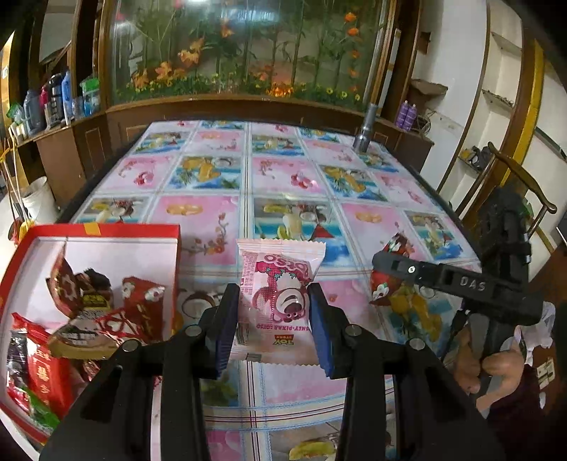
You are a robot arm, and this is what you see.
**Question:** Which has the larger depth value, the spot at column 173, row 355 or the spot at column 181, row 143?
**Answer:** spot at column 181, row 143

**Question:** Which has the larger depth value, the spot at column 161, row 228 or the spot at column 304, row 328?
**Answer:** spot at column 161, row 228

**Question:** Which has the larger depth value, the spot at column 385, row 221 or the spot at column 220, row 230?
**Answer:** spot at column 385, row 221

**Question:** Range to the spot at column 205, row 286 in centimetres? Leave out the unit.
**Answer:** 21.4

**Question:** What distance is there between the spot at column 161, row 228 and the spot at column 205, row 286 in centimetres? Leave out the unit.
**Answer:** 8.5

